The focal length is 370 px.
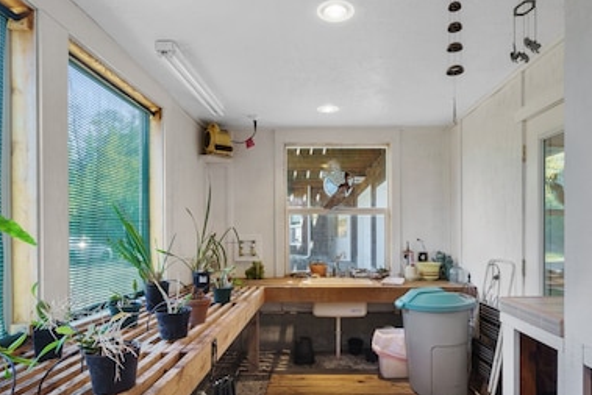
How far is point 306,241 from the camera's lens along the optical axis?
423cm

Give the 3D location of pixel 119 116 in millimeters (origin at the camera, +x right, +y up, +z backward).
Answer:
(-1152, 520, -2557)

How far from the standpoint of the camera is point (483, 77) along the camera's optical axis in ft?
9.02

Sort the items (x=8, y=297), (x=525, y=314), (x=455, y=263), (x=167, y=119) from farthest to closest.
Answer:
(x=455, y=263) > (x=167, y=119) > (x=8, y=297) > (x=525, y=314)

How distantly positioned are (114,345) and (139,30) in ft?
5.73

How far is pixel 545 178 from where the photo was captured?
234 cm

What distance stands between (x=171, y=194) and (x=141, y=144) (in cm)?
45

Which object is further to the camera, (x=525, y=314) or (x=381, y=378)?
(x=381, y=378)

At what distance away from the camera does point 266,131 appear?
4.24m

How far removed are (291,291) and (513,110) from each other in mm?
2436

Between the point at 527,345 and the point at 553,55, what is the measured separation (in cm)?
183

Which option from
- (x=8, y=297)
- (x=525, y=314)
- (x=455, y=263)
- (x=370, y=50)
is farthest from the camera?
(x=455, y=263)

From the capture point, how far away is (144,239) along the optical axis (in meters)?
2.82

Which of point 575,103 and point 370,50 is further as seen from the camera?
point 370,50

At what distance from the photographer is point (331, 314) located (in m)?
3.55

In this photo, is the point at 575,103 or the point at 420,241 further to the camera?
the point at 420,241

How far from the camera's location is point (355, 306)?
353 cm

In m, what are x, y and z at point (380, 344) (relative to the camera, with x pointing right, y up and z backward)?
(0.78, -1.35, -3.18)

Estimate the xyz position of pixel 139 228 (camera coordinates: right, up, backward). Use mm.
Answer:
(-1134, -247, -2763)

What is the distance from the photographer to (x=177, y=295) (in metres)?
2.48

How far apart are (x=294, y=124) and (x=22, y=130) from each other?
271 cm

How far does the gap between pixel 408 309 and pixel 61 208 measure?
2399 mm

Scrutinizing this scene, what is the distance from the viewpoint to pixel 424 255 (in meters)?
3.95
